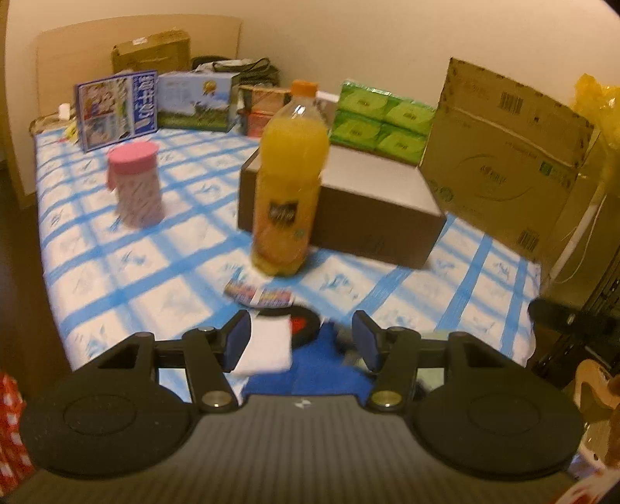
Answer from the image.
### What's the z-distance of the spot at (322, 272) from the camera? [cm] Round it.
Its depth is about 45 centimeters.

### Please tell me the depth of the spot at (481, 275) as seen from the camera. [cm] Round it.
That's 51 centimeters.

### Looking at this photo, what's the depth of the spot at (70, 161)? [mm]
Roughly 618 millimeters.

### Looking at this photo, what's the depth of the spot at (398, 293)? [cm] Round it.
The spot at (398, 293) sits about 44 centimeters away.

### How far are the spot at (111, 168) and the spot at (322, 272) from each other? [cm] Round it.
Around 39 centimeters.

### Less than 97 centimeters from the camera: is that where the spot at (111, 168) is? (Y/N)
Y

